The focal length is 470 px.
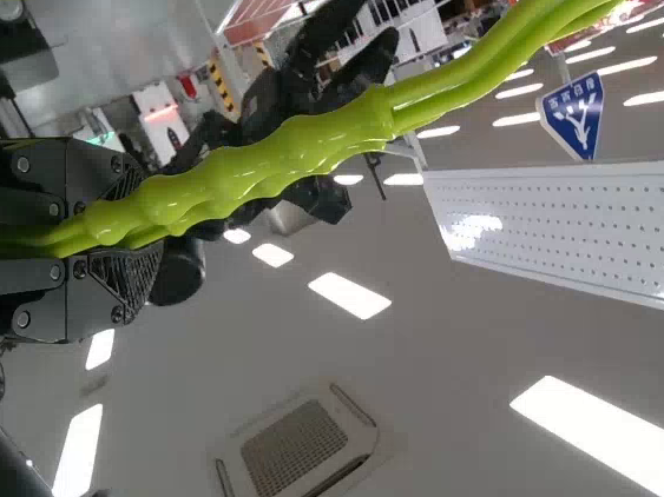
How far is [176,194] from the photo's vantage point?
0.123 meters

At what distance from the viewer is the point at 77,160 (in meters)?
0.148

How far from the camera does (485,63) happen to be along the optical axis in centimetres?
11.2

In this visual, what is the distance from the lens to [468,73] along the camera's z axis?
0.372ft

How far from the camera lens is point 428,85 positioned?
11.5cm

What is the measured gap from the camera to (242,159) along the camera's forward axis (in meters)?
0.121

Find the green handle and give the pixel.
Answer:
(282, 163)
